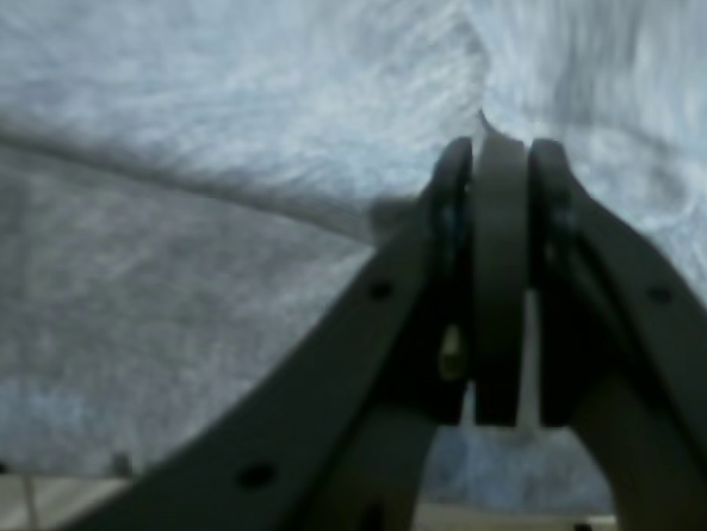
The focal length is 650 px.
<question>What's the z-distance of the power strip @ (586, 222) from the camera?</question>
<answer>not visible</answer>
<question>In three-dimensional space, how far apart are the T-shirt @ (111, 56) and the spot at (184, 1)?</question>
<answer>approximately 0.020 meters</answer>
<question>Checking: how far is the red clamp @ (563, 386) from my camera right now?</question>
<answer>not in frame</answer>
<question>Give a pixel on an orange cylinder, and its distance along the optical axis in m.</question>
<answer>orange cylinder not visible</answer>
